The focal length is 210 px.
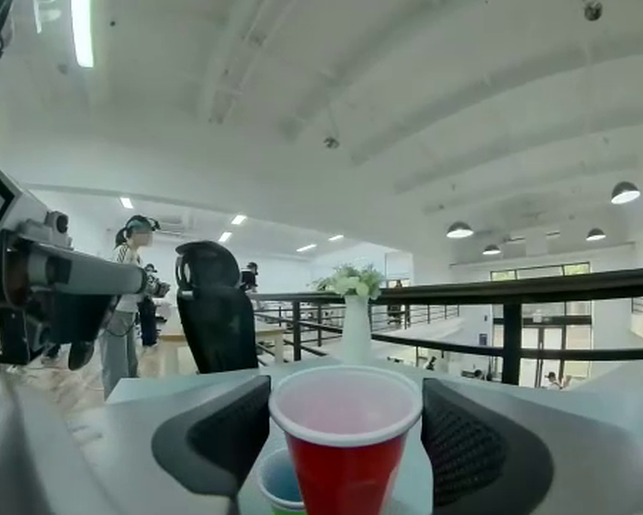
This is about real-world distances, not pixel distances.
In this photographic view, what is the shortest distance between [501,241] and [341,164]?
4674 millimetres

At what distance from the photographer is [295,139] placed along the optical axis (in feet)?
11.360

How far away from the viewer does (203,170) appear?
290.3cm

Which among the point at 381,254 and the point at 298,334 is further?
the point at 381,254

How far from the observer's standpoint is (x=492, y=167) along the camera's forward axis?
11.202 feet

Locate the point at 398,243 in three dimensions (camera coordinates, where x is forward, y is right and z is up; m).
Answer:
(5.353, 1.972, 0.389)

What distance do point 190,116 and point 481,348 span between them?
3.977 metres

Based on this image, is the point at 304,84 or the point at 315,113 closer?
the point at 304,84

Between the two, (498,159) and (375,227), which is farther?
(375,227)

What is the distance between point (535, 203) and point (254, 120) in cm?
608.1

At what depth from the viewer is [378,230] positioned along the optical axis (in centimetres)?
492.7

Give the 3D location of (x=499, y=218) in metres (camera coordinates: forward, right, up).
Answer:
(4.521, 4.557, 1.099)

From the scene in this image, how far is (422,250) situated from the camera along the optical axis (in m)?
5.786

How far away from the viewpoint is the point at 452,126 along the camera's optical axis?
290.7 centimetres

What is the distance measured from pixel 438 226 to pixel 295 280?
4.454 m

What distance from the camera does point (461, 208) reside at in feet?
15.495

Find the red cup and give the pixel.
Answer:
(345, 468)

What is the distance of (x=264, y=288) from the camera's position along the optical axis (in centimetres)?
611.0
